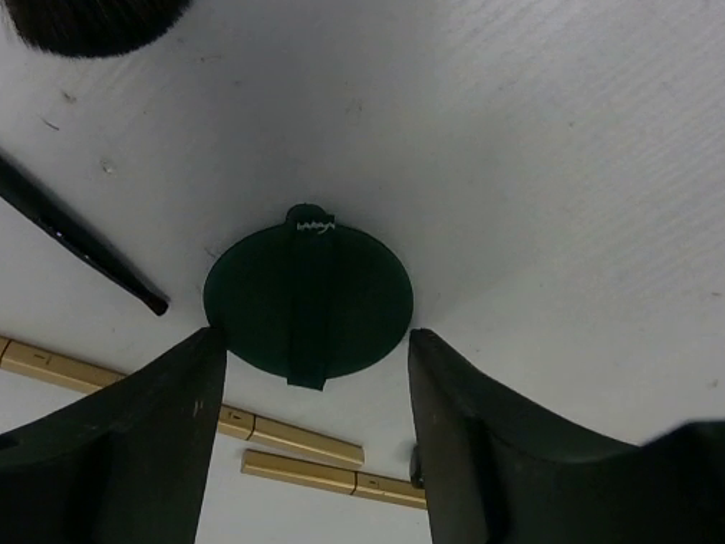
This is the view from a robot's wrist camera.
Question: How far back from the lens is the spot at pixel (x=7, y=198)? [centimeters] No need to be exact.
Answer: 12 centimeters

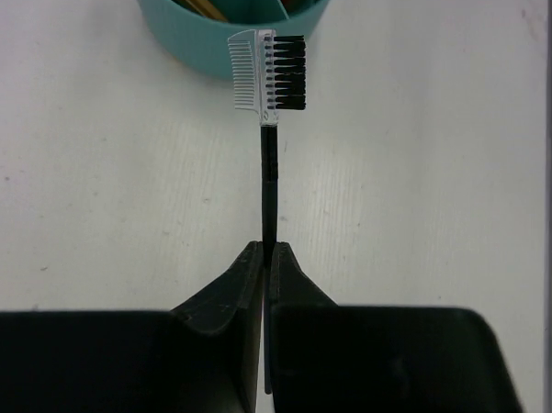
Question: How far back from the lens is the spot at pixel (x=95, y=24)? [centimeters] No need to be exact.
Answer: 29 centimeters

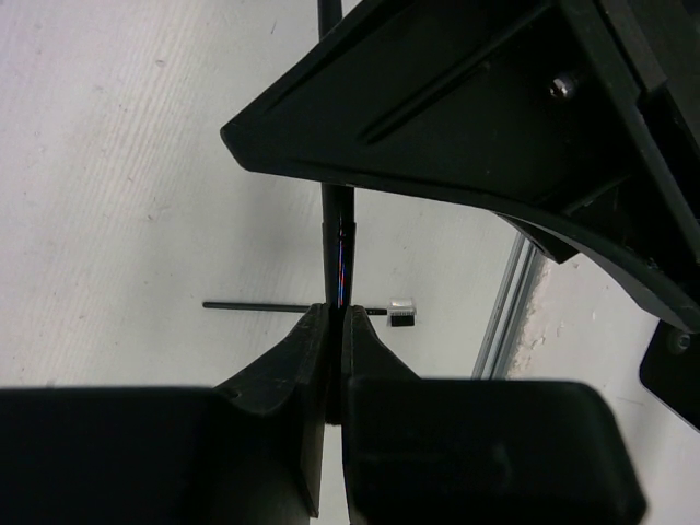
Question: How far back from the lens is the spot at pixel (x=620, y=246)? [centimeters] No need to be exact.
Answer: 10 centimeters

